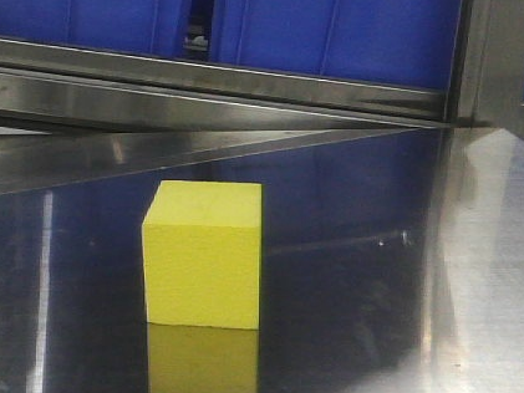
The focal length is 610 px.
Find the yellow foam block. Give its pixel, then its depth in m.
(202, 239), 0.307 m
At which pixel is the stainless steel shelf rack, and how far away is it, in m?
(35, 144), 0.680 m
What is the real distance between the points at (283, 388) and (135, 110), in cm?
44.4
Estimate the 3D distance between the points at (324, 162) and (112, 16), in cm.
31.0
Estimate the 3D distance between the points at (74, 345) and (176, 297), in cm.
5.8
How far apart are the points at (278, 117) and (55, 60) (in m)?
0.255
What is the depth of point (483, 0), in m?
0.616
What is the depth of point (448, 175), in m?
0.695
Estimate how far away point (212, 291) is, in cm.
31.7
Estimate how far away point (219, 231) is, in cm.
30.6
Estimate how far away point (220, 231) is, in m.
0.306
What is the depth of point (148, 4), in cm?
71.7
